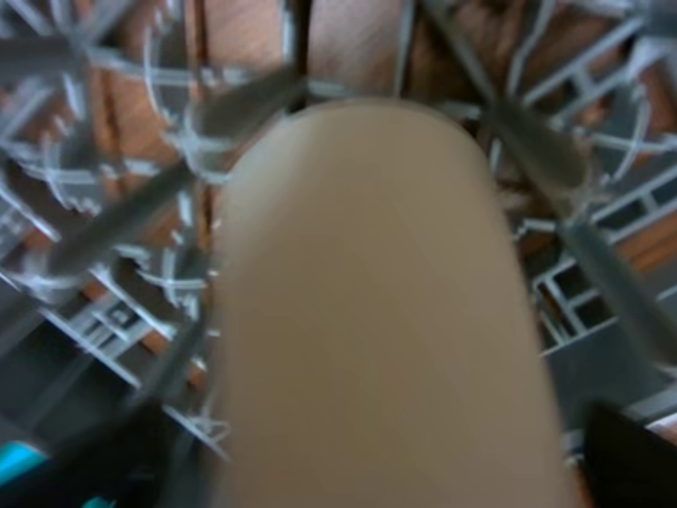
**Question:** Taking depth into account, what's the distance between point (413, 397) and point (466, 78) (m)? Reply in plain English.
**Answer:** As the crow flies, point (413, 397) to point (466, 78) is 0.116m.

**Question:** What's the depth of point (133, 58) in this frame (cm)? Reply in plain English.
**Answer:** From the lens, point (133, 58) is about 15.9cm away.

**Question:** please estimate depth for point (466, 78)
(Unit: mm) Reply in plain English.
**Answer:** In camera coordinates, point (466, 78) has a depth of 148mm.

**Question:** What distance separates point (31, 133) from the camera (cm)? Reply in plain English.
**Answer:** From the lens, point (31, 133) is about 17.5cm away.

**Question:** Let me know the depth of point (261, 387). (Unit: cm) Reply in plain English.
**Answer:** Along the camera's viewing axis, point (261, 387) is 7.7cm out.

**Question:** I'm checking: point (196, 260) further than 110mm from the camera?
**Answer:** yes

